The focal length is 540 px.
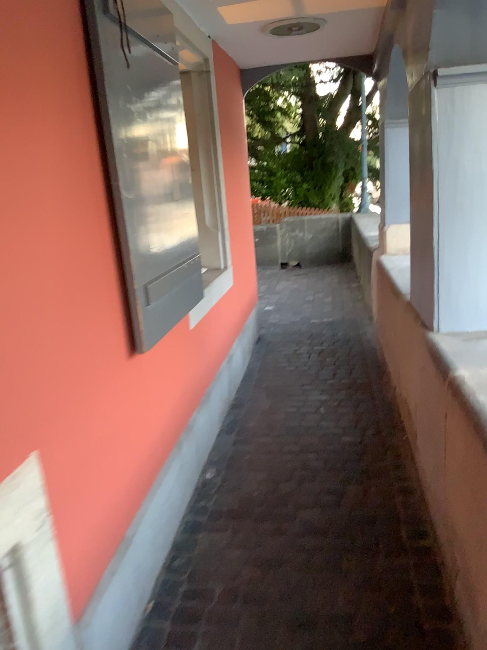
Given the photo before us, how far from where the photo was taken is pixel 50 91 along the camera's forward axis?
4.46 ft

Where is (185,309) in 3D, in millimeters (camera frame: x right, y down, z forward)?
(-245, -35, 2299)

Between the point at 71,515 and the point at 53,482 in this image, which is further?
the point at 71,515

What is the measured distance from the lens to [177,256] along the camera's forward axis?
221 cm

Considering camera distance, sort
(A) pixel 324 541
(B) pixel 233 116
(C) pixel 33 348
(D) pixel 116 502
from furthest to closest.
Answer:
(B) pixel 233 116
(A) pixel 324 541
(D) pixel 116 502
(C) pixel 33 348

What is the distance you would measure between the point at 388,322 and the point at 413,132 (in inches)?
38.6

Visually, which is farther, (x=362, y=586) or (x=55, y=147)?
(x=362, y=586)

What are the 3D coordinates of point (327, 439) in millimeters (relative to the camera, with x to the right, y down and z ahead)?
(445, 637, 2824)

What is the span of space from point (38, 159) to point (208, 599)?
1460 mm

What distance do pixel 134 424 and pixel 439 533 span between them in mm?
1055

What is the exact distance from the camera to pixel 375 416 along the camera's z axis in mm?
3037

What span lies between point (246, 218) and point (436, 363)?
304 cm

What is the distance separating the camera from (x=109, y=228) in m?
1.67

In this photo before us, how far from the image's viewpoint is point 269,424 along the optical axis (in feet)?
10.1

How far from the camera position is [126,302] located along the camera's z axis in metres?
1.73

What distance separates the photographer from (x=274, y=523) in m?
2.17

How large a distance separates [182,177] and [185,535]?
1.53 m

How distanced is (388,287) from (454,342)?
112 centimetres

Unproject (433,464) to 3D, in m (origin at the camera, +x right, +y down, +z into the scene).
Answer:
(0.61, 0.47, 1.73)

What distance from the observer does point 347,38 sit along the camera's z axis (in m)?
3.42

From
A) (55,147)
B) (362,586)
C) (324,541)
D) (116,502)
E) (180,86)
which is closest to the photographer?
(55,147)

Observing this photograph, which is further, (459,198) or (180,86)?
(180,86)

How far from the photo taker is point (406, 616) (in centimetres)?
167
